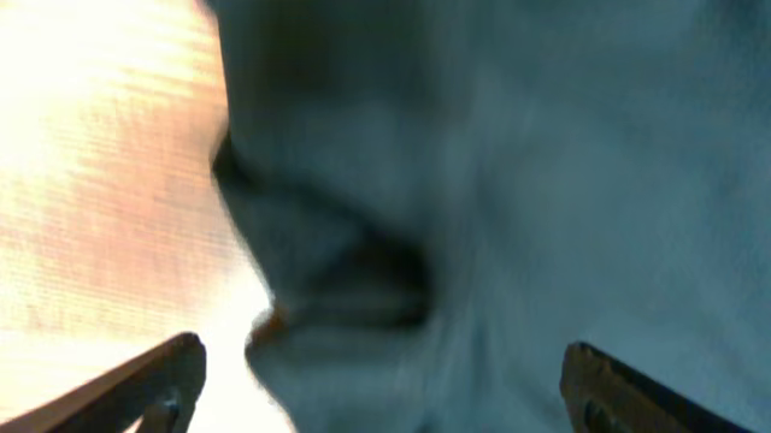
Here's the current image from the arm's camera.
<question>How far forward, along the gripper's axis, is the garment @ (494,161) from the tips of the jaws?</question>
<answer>96 mm</answer>
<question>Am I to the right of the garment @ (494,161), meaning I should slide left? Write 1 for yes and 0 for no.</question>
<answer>0</answer>
